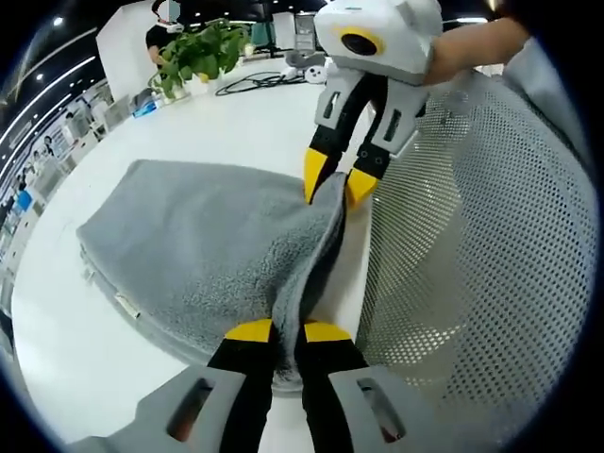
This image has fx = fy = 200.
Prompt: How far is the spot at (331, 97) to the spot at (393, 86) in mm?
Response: ~54 millimeters

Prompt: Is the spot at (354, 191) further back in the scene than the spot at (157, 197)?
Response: no

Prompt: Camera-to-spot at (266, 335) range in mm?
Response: ~87 millimeters

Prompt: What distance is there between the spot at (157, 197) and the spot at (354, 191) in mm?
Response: ~208 millimeters

